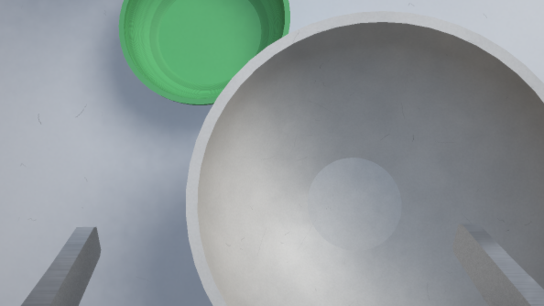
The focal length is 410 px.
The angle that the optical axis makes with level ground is 81°.
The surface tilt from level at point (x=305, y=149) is 43°.
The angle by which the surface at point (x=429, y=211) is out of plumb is 50°.
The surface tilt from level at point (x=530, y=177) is 67°.
